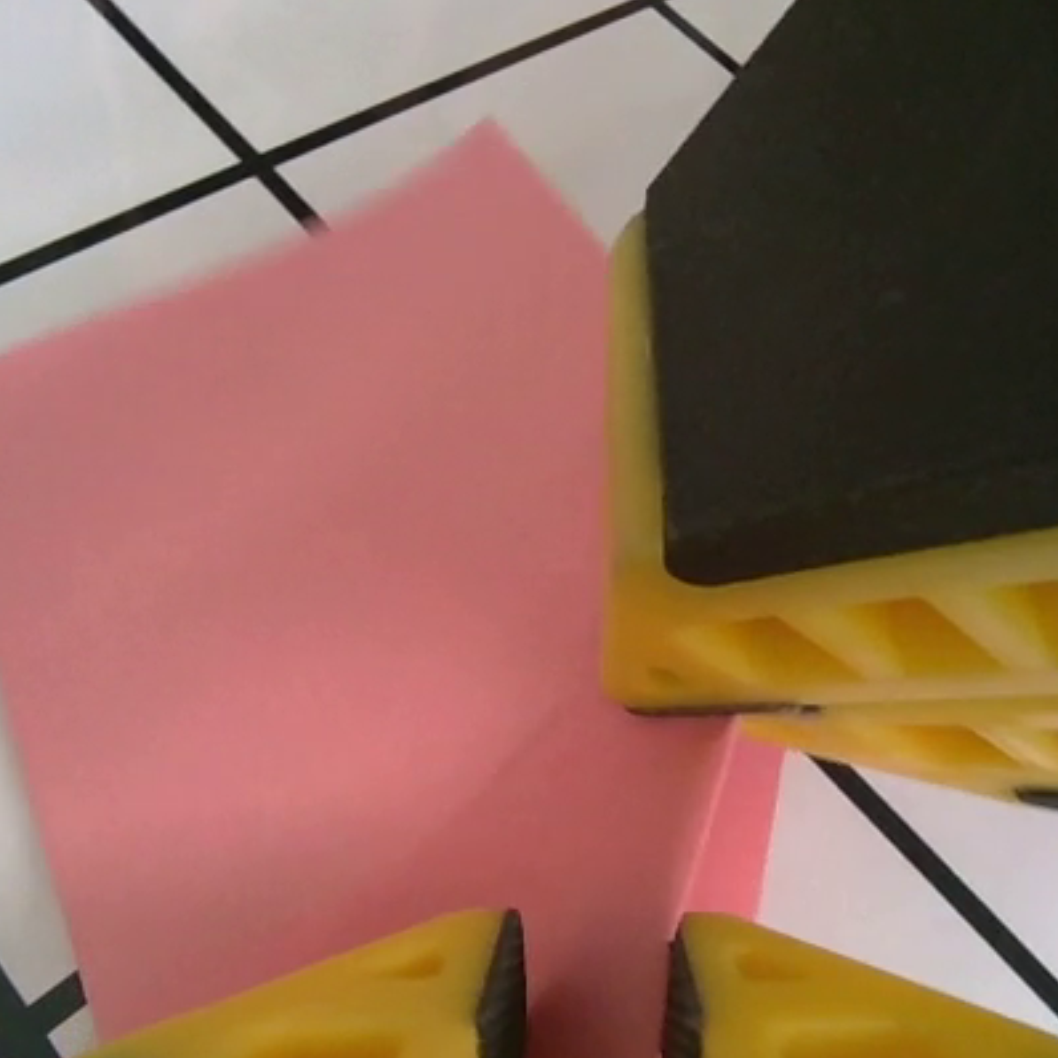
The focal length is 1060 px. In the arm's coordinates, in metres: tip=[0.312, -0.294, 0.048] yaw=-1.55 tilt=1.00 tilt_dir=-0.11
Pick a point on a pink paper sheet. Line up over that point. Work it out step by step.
Pink paper sheet: at (277, 506)
Going straight down, the gripper lands at: (529, 1020)
Gap right in the image ≈ -0.039 m
Gap up in the image ≈ 0.068 m
Image right, in the arm's axes = (cos(yaw), sin(yaw)) = (cos(-1.55), sin(-1.55)) = (0.021, -1.000)
Image up, in the arm's axes = (-sin(yaw), cos(yaw)) = (1.000, 0.021)
Move = gap right × image right + gap up × image up = -0.039 × (0.021, -1.000) + 0.068 × (1.000, 0.021) = (0.067, 0.040) m
New position = tip + move = (0.312, -0.294) + (0.067, 0.040) = (0.379, -0.254) m
Distance to move = √(0.067² + 0.040²) = 0.078 m
Lined up before moving (within 0.02 m)? 0.078 ≥ 0.02, so no
